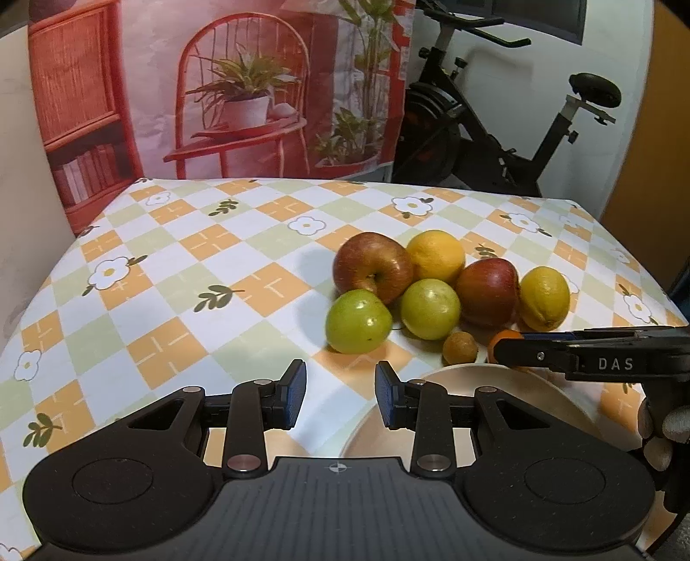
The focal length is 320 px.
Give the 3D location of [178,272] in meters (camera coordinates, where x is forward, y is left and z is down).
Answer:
(0.299, 0.162, -0.019)

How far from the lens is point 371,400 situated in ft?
0.705

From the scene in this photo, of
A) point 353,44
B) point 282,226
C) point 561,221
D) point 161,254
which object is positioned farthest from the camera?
point 353,44

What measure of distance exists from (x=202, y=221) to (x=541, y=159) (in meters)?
1.154

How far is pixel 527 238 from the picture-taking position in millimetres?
393

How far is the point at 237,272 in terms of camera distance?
1.002ft

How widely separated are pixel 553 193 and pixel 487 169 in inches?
15.95

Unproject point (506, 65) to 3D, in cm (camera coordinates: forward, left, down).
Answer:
(103.6, -75.1, -101.0)

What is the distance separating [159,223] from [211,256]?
0.120 m

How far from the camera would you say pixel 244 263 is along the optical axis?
31.5 cm

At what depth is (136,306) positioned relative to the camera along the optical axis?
262mm

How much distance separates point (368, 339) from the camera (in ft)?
0.726

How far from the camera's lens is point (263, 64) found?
2.256ft

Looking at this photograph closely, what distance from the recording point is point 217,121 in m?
0.704

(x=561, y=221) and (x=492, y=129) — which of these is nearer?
(x=561, y=221)

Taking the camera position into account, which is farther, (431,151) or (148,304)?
(431,151)

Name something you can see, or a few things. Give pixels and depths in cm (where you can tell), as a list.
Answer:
- exercise bike [496, 164]
- plate [509, 384]
- backdrop [224, 95]: 67.2 cm

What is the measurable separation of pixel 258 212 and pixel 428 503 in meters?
0.388
